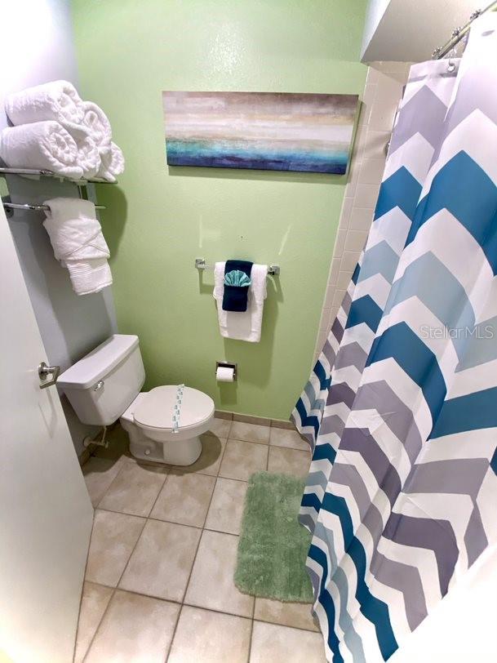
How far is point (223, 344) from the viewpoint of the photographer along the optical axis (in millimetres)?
1818

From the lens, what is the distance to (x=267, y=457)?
5.83 ft

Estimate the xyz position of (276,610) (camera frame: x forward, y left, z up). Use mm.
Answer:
(1109, -110, -1100)

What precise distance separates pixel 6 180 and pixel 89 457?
148cm

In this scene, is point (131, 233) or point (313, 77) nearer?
point (313, 77)

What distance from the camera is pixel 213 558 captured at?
1.26 metres

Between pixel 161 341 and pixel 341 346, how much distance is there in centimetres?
124

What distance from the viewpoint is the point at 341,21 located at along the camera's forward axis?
45.3 inches

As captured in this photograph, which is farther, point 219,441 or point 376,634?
point 219,441

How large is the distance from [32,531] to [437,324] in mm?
1239

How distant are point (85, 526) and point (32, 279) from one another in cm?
109

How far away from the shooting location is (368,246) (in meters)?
0.86

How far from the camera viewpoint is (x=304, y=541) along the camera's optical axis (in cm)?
133

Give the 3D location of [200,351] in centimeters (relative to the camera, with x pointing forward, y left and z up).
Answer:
(186, 32, -13)

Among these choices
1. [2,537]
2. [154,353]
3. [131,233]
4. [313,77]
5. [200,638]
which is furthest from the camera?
[154,353]

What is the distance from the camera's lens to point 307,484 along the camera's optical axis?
1348 millimetres

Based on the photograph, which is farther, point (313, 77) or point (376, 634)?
point (313, 77)

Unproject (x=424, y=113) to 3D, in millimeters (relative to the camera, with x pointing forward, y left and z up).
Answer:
(672, -421, 520)

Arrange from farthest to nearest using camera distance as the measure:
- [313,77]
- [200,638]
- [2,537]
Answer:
[313,77] > [200,638] > [2,537]

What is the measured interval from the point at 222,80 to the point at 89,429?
6.37 feet

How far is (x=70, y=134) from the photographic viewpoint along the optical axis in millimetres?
1055

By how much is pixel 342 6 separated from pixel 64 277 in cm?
166

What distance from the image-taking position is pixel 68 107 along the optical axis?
1013 mm
